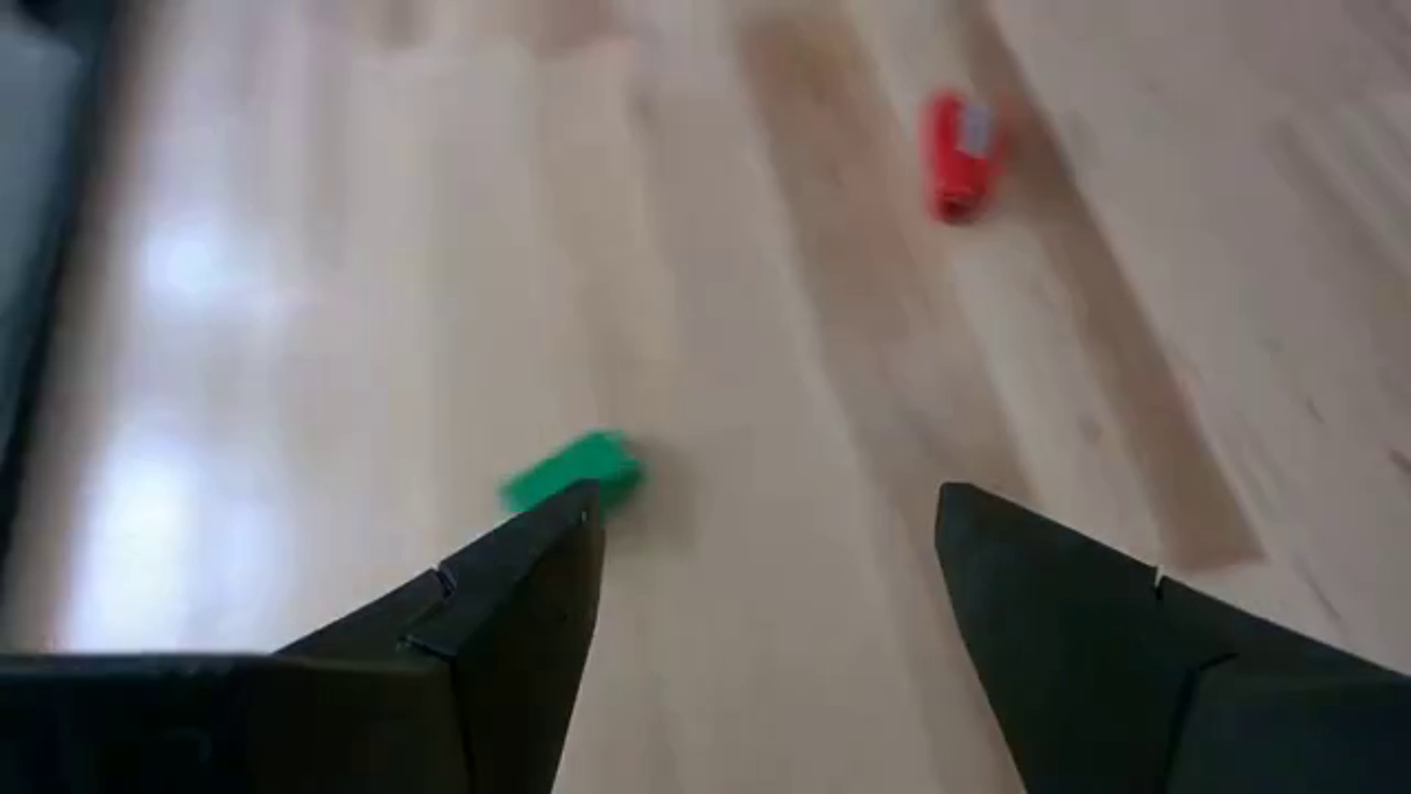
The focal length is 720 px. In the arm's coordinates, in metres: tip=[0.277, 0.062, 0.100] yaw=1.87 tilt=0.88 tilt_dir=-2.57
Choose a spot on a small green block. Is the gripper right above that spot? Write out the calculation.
Small green block: at (596, 459)
Spot straight below the gripper: (862, 633)
Error right in the image ≈ -0.069 m
Error up in the image ≈ 0.050 m
Image right, in the arm's axes = (cos(yaw), sin(yaw)) = (cos(1.87), sin(1.87)) = (-0.295, 0.956)
Image up, in the arm's axes = (-sin(yaw), cos(yaw)) = (-0.956, -0.295)
Move = error right × image right + error up × image up = -0.069 × (-0.295, 0.956) + 0.050 × (-0.956, -0.295) = (-0.027, -0.081) m
New position = tip + move = (0.277, 0.062) + (-0.027, -0.081) = (0.250, -0.019) m
Distance to move = √((-0.027)² + (-0.081)²) = 0.085 m
Lined up (within 0.02 m)? 0.085 ≥ 0.02, so no
